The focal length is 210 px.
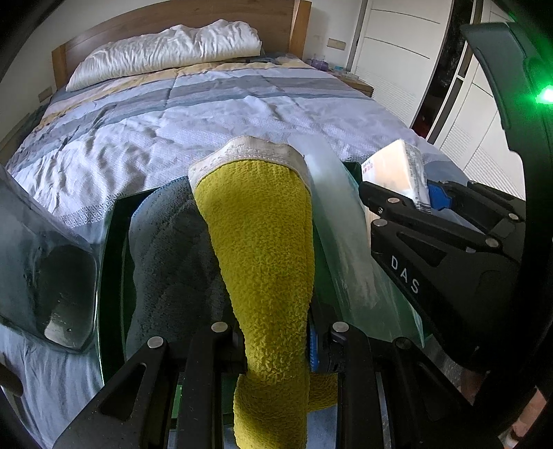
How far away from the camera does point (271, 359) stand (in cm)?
6.6

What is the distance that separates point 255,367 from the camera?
0.213 feet

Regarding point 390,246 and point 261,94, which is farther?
point 261,94

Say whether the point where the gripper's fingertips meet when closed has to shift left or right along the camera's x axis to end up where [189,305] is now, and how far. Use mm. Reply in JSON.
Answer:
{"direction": "left", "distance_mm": 53}

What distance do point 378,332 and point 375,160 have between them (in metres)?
0.136

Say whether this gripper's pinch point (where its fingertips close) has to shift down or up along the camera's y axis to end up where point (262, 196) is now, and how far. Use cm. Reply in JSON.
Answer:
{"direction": "up", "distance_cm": 5.3}

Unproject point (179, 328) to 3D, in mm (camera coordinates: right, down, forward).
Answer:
(-58, 55, 107)

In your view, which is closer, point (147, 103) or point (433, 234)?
point (433, 234)

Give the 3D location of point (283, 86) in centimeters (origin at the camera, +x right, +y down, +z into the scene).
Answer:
(1.8, -45.6, 54.3)

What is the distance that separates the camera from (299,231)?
0.100 meters

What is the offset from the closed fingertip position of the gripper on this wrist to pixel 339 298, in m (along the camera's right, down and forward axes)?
(0.051, 0.018, 0.035)

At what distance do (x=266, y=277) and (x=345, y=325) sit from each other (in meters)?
0.036

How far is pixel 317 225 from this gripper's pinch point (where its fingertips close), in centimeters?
8.9

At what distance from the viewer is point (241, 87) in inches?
19.89

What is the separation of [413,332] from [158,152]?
0.390 meters

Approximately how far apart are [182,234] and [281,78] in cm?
73.0

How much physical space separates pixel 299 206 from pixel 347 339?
0.228ft

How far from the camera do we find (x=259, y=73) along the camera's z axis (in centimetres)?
64.9

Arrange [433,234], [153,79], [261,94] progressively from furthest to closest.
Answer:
1. [153,79]
2. [261,94]
3. [433,234]

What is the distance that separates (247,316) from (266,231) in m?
0.036

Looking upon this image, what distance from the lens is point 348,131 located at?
0.379m

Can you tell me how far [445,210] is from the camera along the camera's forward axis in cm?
11.6

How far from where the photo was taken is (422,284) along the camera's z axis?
0.062 meters

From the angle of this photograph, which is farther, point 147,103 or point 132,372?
point 147,103

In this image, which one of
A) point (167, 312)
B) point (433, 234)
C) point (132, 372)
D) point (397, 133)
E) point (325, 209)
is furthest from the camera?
point (397, 133)

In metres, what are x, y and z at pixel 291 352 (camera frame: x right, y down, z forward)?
(0.005, 0.043, 0.070)

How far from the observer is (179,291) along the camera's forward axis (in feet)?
0.390
